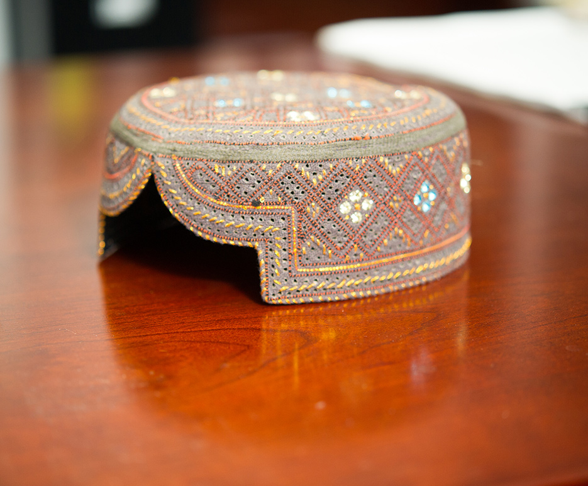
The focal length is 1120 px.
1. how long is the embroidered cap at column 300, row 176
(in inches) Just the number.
6.9
